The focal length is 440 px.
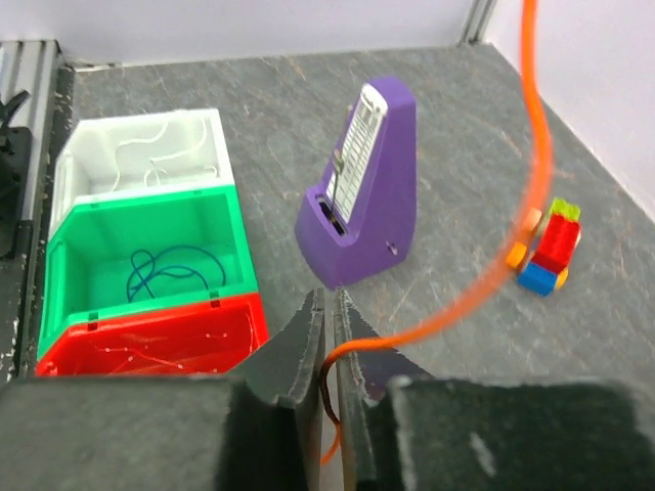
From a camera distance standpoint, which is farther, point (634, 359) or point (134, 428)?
point (634, 359)

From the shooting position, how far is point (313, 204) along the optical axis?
1.442 feet

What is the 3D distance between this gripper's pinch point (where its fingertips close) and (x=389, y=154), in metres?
0.236

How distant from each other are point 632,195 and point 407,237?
0.364 metres

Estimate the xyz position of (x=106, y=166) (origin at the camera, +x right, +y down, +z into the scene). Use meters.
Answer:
(-0.242, -0.087, 0.488)

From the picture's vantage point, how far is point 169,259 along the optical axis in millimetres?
455

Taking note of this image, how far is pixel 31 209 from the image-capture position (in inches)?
18.90

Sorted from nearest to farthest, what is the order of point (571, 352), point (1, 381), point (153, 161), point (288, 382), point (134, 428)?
point (134, 428) < point (288, 382) < point (1, 381) < point (571, 352) < point (153, 161)

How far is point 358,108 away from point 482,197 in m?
0.273

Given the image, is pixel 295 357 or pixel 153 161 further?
pixel 153 161

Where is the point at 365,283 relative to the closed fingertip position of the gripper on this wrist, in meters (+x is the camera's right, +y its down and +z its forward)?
(0.040, 0.023, 0.317)

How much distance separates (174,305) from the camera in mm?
343

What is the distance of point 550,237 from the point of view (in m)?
0.443

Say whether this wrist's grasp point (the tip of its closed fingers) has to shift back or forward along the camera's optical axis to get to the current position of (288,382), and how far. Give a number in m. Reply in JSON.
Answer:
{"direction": "back", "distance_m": 0.075}

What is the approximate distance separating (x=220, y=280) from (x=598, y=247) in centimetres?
44.8

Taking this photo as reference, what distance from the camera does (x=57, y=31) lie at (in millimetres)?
664

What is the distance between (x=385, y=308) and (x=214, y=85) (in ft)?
1.377

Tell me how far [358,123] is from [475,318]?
23.6 cm

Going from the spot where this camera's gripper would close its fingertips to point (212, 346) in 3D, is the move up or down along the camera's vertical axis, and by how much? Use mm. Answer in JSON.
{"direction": "down", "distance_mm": 70}

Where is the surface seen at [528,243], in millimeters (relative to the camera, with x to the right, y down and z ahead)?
(236, -2, 514)

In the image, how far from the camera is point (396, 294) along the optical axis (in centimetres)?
46.3

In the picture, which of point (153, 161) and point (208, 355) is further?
point (153, 161)

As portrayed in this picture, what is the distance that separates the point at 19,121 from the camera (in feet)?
1.837

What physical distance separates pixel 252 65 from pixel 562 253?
51.8 cm

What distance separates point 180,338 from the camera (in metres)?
0.360

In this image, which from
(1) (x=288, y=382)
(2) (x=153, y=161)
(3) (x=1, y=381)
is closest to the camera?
(1) (x=288, y=382)

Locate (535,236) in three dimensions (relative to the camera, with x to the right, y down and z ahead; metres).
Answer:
(0.232, -0.010, 0.487)
